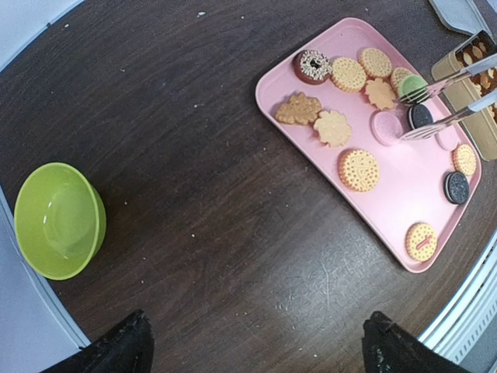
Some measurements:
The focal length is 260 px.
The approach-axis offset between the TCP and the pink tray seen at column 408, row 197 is 19.8 cm.
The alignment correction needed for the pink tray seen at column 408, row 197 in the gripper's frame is 18.6 cm to the right and 3.5 cm down.
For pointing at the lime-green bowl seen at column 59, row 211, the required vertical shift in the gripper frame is down.
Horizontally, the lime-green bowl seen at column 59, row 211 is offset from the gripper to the left.
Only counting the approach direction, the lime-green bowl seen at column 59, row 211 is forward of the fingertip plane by 14.2 cm.
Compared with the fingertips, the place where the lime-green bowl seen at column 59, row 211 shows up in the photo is higher.
